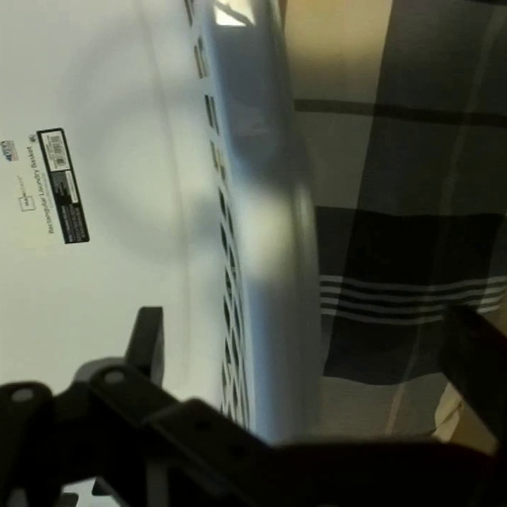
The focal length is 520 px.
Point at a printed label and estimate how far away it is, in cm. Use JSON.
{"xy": [63, 187], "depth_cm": 44.0}
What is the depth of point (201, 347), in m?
0.471
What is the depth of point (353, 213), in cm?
42.3
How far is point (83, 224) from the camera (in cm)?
45.0
